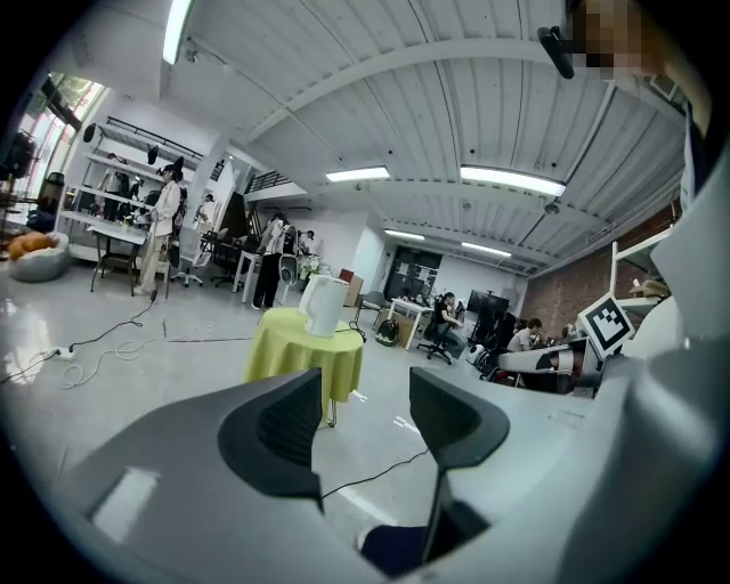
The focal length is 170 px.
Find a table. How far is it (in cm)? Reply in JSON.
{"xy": [302, 351], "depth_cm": 57.7}
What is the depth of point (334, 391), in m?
0.664
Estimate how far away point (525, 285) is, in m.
4.011
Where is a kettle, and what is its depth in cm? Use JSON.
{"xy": [324, 305], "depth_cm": 68.5}
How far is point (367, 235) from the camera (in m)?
4.626
